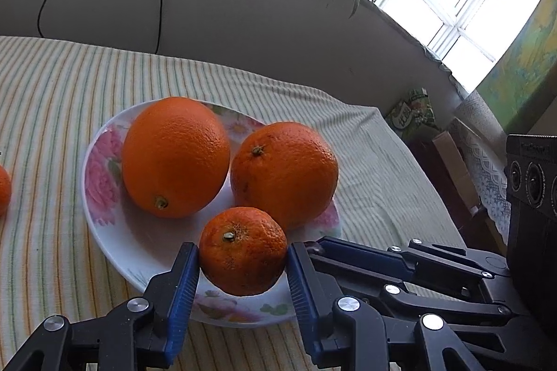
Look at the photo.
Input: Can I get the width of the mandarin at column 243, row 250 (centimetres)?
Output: The mandarin at column 243, row 250: about 3.6cm.
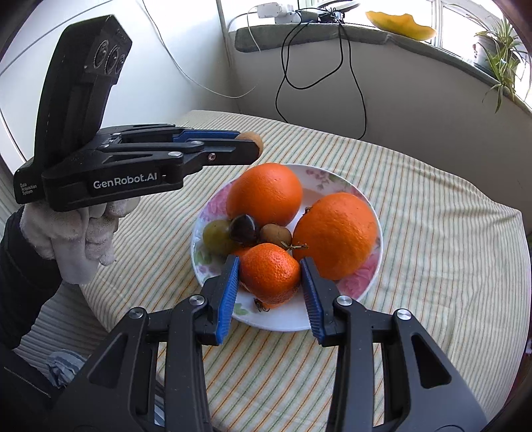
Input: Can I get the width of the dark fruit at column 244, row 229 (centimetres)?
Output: The dark fruit at column 244, row 229: about 2.5cm.
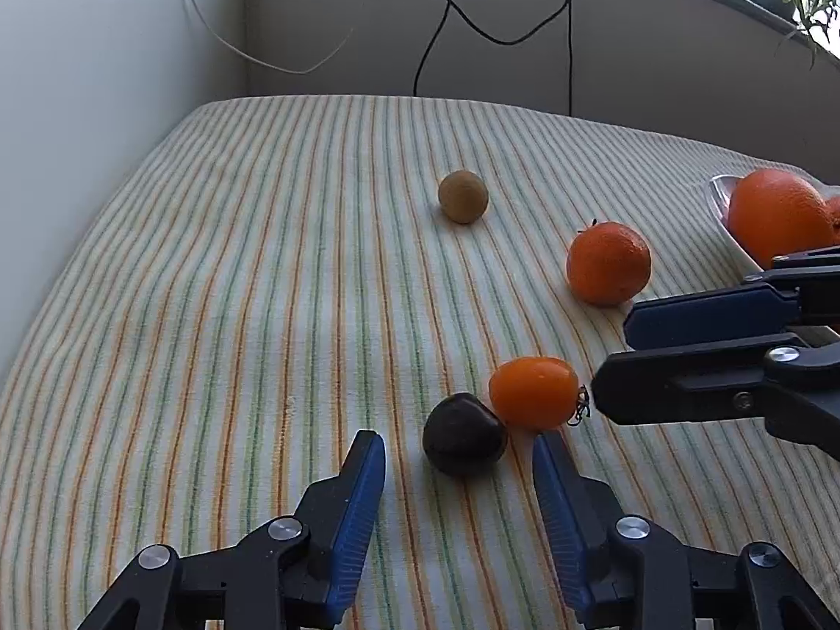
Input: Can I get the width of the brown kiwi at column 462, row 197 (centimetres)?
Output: The brown kiwi at column 462, row 197: about 2.5cm.
